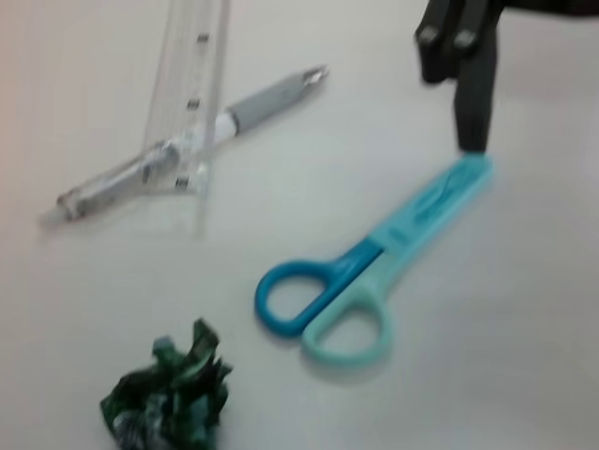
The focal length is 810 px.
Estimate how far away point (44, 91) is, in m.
0.37
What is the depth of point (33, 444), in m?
0.28
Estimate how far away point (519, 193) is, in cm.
32.9
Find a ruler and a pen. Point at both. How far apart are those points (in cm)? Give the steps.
Ruler: pixel (184, 105), depth ≈ 35.0 cm
Pen: pixel (125, 180), depth ≈ 32.7 cm
Difference in the image plane ≈ 4.3 cm
Depth difference = 35.0 - 32.7 = 2.3 cm
Straight-line distance = √(difference in the image plane² + depth difference²) = √(4.3² + 2.3²) = 4.9 cm
